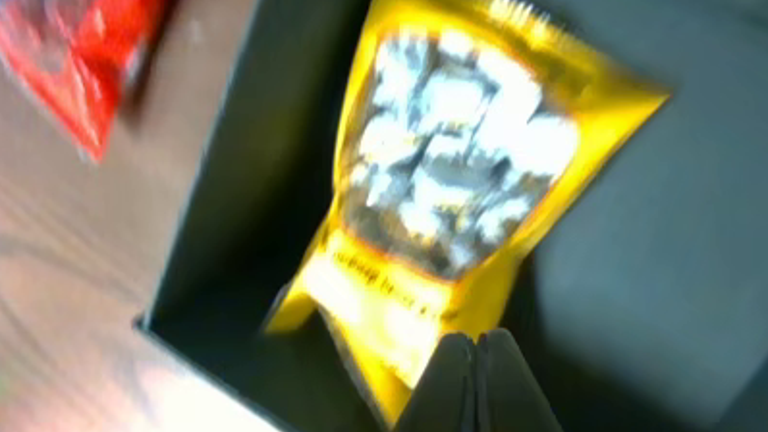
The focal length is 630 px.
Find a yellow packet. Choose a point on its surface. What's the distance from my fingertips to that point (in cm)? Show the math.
Where the fingertips would meet: pixel (465, 379), depth ≈ 9.5 cm
Yellow packet: pixel (493, 110), depth ≈ 21.2 cm
Ahead = object depth - fingertip depth = 21.2 - 9.5 = 11.7 cm
Right of the fingertips ≈ 0.9 cm
Down from the fingertips ≈ -4.8 cm
Straight-line distance = √(ahead² + right² + down²) = √(11.7² + 0.9² + (-4.8)²) = 12.7 cm
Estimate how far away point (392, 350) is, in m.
0.22
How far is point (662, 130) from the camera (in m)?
0.23
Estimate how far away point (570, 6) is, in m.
0.23
